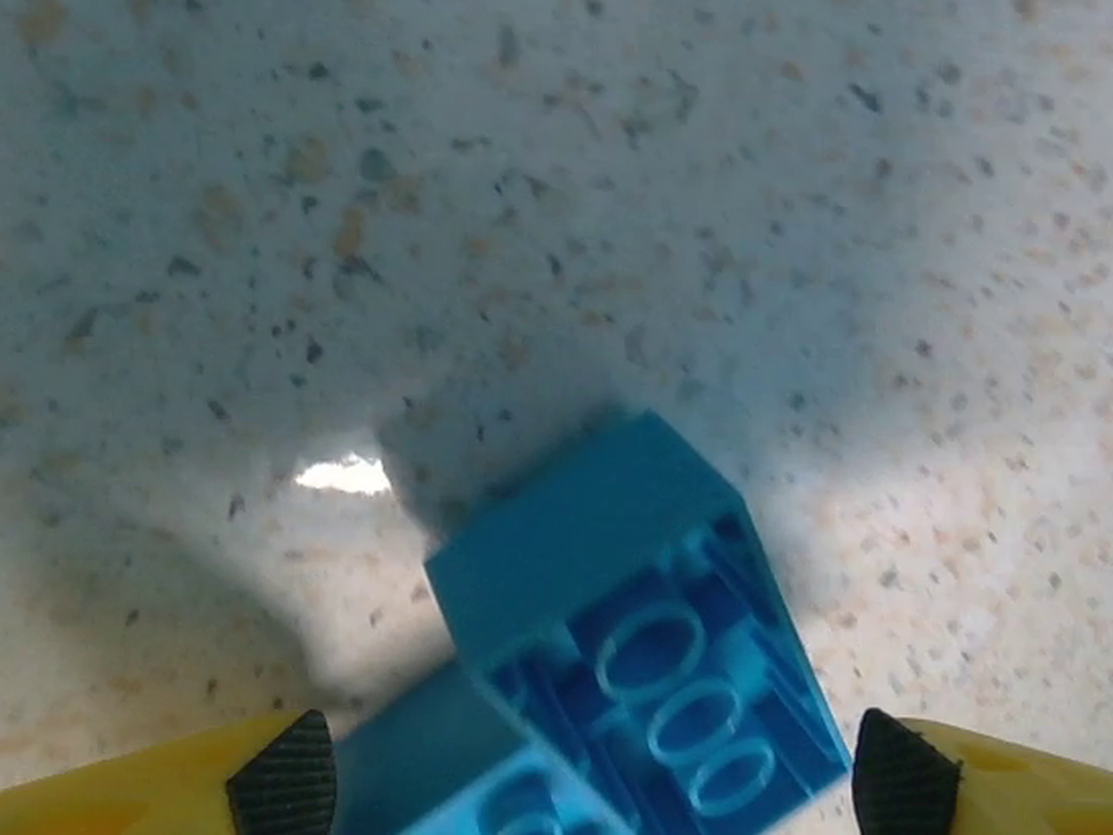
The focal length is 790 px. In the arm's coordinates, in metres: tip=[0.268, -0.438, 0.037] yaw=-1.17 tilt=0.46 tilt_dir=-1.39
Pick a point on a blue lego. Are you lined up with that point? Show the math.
Blue lego: pixel (613, 598)
Going straight down, the gripper lands at: (593, 752)
Gap right in the image ≈ 0.003 m
Gap up in the image ≈ 0.023 m
Image right, in the arm's axes = (cos(yaw), sin(yaw)) = (cos(-1.17), sin(-1.17)) = (0.390, -0.921)
Image up, in the arm's axes = (-sin(yaw), cos(yaw)) = (0.921, 0.390)
Move = gap right × image right + gap up × image up = 0.003 × (0.390, -0.921) + 0.023 × (0.921, 0.390) = (0.022, 0.006) m
New position = tip + move = (0.268, -0.438) + (0.022, 0.006) = (0.290, -0.432) m
Length of the move = √(0.022² + 0.006²) = 0.023 m
Lined up (within 0.02 m)? 0.023 ≥ 0.02, so no
